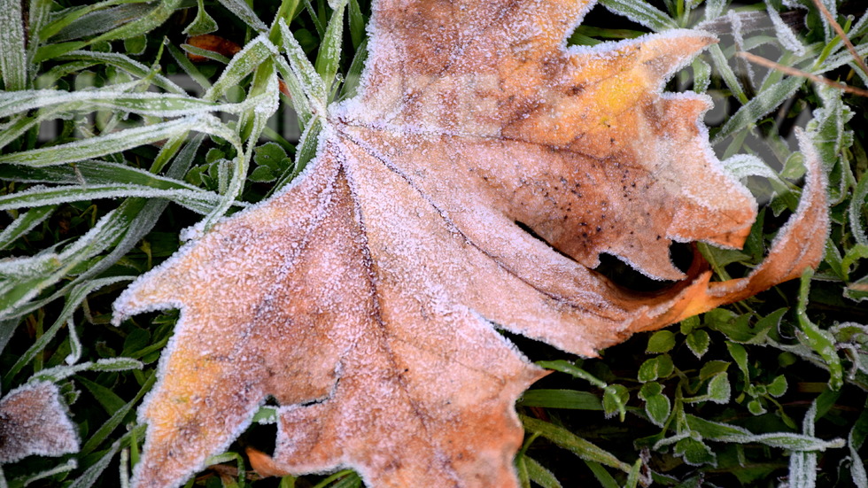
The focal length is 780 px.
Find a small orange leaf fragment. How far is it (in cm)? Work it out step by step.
Pixel: (212, 46)
Endpoints: (187, 42), (240, 46)
Size in pixels = √((240 − 187)² + (46 − 42)²) = 53 px
Physical size ≈ 1.4 cm
Distance from the camera = focal length × physical size ÷ size in pixels = 780 × 1.4 ÷ 53 = 20.6 cm
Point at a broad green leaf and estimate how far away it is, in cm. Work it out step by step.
Pixel: (561, 399)
Endpoints: (519, 398), (600, 401)
Size in pixels = √((600 − 519)² + (401 − 398)²) = 81 px
Physical size ≈ 2.1 cm
Distance from the camera = focal length × physical size ÷ size in pixels = 780 × 2.1 ÷ 81 = 20.2 cm
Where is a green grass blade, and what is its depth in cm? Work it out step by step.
Pixel: (124, 66)
Endpoints: (64, 54), (186, 92)
Size in pixels = √((186 − 64)² + (92 − 54)²) = 128 px
Physical size ≈ 3.2 cm
Distance from the camera = focal length × physical size ÷ size in pixels = 780 × 3.2 ÷ 128 = 19.5 cm
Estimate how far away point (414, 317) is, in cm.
17.0
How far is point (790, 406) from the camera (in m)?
0.205
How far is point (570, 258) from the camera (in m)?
0.184
